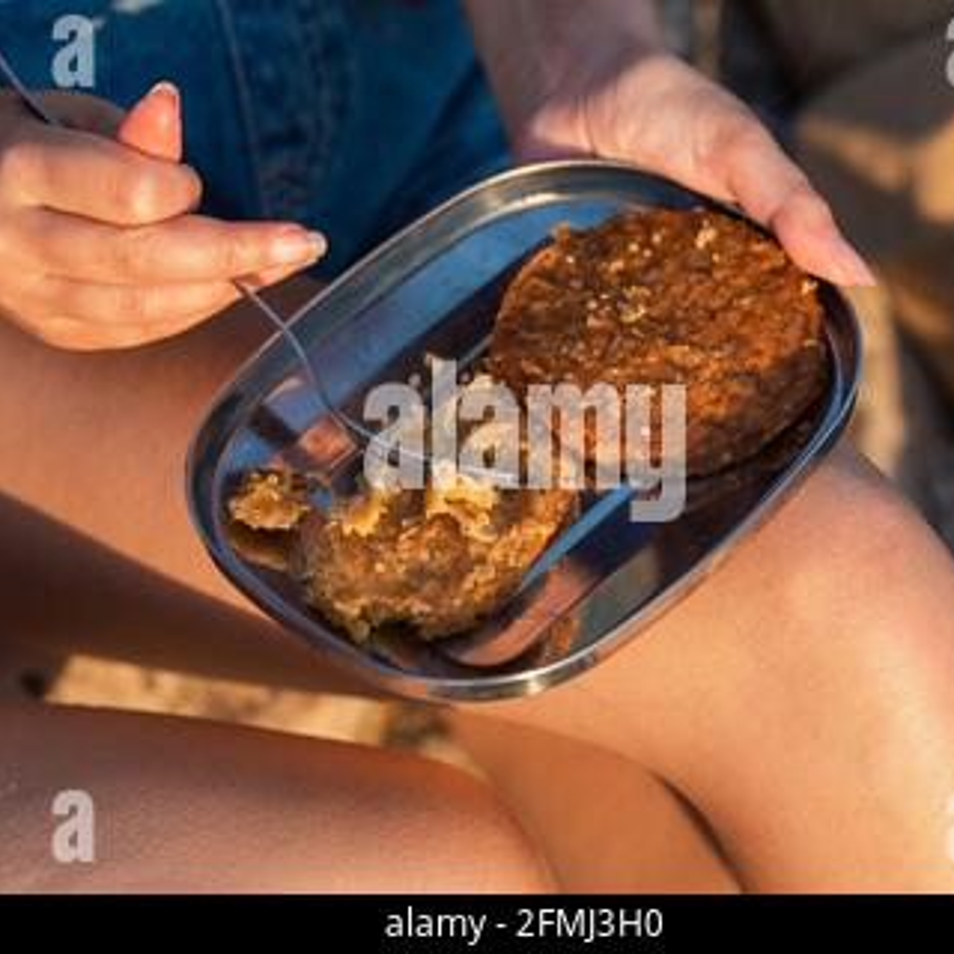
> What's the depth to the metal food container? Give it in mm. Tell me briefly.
Looks like 707 mm.
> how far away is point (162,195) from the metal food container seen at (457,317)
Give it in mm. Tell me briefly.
100 mm
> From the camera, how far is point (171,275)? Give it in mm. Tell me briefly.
I'd estimate 652 mm.
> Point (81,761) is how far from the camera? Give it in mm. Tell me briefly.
It's 663 mm away.
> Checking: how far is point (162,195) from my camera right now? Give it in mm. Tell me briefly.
Somewhere near 640 mm.
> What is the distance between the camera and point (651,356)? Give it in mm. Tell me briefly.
The camera is 680 mm from point (651,356).
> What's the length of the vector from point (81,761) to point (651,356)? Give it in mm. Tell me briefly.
Roughly 177 mm.
